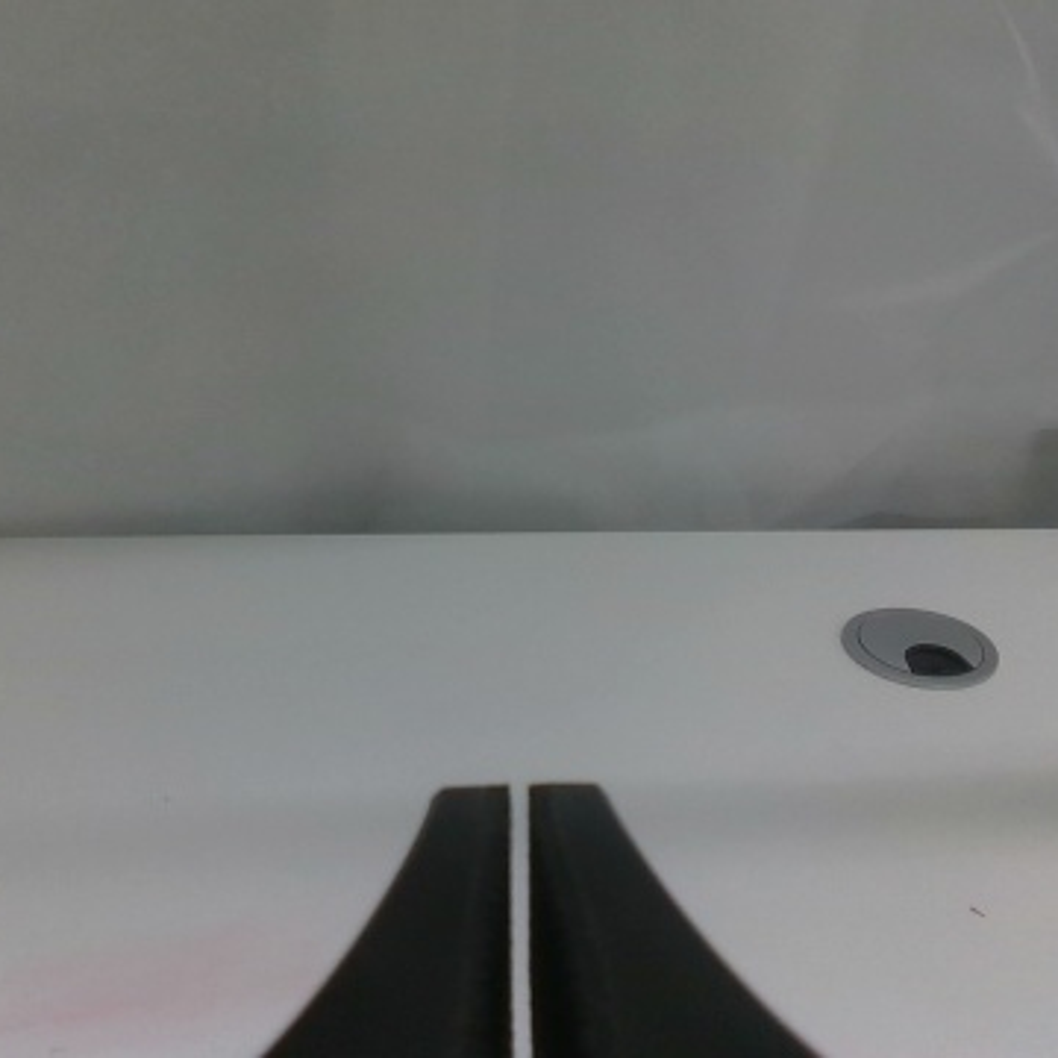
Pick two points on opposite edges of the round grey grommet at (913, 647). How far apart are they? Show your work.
Actual size ≈ 5.7 cm
Endpoints: (843, 636), (997, 661)
Size in pixels = √((997 - 843)² + (661 - 636)²) = 156 px
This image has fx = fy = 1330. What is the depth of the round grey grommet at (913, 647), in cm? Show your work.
Distance = focal length · actual size / size in pixels = 1330 · 5.7 / 156 = 48.6 cm
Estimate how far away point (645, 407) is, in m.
0.612
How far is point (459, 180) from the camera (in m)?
0.548
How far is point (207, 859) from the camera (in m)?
0.398
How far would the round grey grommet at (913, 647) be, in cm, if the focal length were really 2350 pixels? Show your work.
Distance = focal length · actual size / size in pixels = 2350 · 5.7 / 156 = 85.9 cm
